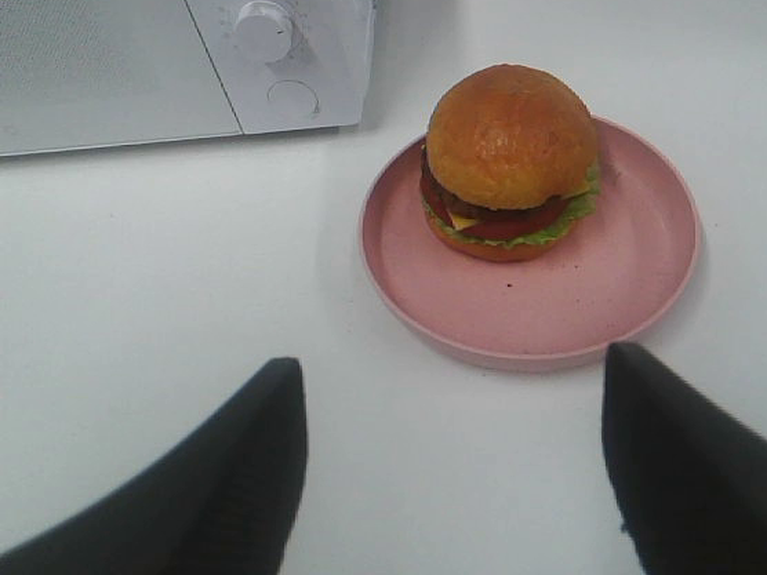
> Would tapping the burger @ (508,160) from the right move it closer to the middle of the image?
yes
> Suppose a toy car drives from the burger @ (508,160) straight to the photo's left side. Does it have to cross the middle of the photo?
yes
